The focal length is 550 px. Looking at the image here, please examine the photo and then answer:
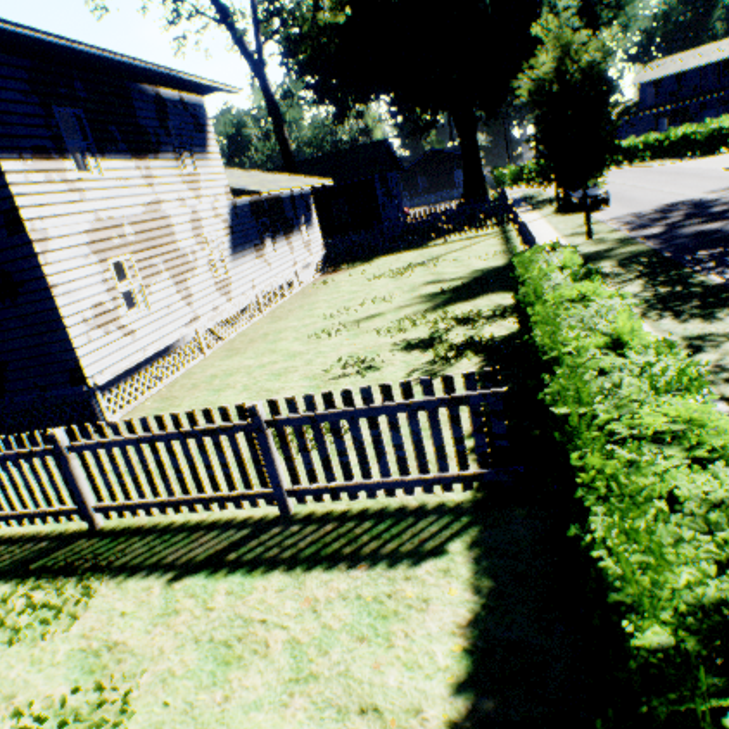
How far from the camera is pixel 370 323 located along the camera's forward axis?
1667 cm

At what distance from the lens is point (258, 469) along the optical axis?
7.28 m

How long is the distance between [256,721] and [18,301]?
10.9 meters

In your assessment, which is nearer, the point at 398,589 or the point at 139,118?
the point at 398,589

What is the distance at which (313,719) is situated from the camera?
4311 millimetres

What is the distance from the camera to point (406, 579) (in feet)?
18.5

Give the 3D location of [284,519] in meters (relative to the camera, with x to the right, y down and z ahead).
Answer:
(-1.07, 2.06, 7.24)

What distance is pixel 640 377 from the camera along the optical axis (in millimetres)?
4718

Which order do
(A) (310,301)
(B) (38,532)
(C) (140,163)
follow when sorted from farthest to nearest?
(A) (310,301), (C) (140,163), (B) (38,532)

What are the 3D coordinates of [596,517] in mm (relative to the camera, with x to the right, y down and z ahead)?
(1440, 957, 3465)

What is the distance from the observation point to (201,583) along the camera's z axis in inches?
248

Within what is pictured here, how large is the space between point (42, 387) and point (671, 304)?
13973mm

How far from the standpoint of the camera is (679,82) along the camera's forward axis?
65.9 meters

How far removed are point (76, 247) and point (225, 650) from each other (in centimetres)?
1045

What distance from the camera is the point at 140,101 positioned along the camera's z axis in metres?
15.8

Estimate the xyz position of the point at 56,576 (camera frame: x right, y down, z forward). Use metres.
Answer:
(-4.08, 2.80, 7.11)

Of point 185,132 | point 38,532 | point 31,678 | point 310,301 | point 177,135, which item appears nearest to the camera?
point 31,678

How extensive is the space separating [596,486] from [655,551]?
2.98ft

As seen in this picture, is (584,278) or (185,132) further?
(185,132)

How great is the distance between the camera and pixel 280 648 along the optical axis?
509 centimetres

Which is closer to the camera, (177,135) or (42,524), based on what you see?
(42,524)

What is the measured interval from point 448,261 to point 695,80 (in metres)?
59.5

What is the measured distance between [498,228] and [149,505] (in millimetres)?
27732
